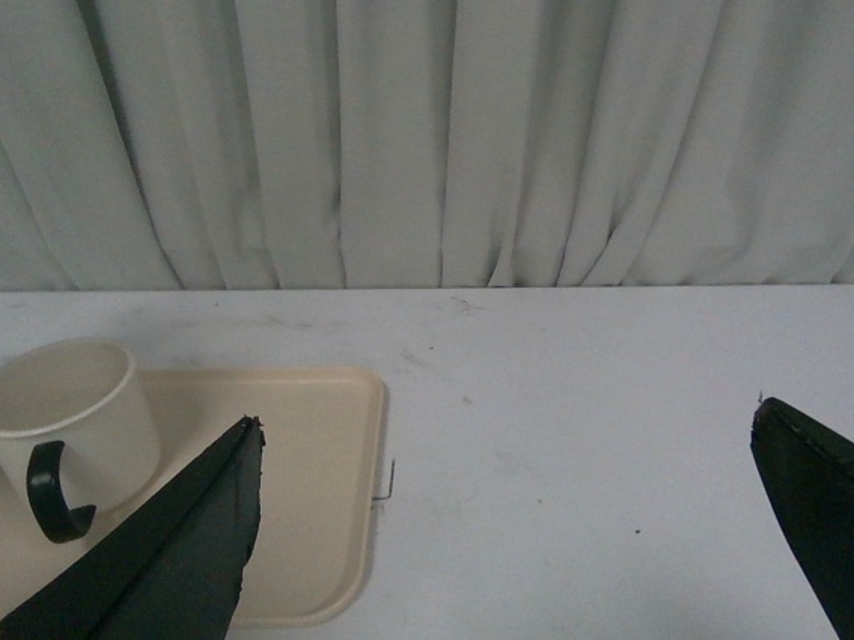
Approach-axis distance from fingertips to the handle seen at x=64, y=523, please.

14.4 cm.

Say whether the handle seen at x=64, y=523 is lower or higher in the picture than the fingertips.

Lower.

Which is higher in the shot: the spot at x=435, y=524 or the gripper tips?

The gripper tips.

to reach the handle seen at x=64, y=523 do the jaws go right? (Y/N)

N.

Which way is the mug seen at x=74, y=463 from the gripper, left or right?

Left.

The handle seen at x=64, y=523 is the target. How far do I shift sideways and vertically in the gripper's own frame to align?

Left: 21.5 cm; down: 21.1 cm.

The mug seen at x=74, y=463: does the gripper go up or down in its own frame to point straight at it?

Down.

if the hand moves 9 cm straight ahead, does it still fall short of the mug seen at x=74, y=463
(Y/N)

Y.

